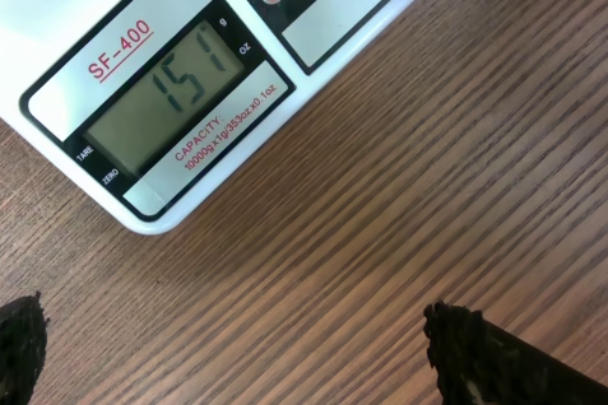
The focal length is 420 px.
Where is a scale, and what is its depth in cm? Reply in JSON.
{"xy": [145, 52], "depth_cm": 12.5}
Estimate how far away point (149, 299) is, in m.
0.161
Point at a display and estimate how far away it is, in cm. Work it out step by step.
Position in the image: (176, 88)
Endpoints: (107, 156), (224, 43)
Apparent span = √((224 − 107)² + (156 − 43)²) = 163 px
Physical span ≈ 5.1 cm
Depth = focal length × physical span ÷ apparent span = 420 × 5.1 ÷ 163 = 13.1 cm
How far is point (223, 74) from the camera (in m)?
0.133
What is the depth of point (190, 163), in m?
0.137
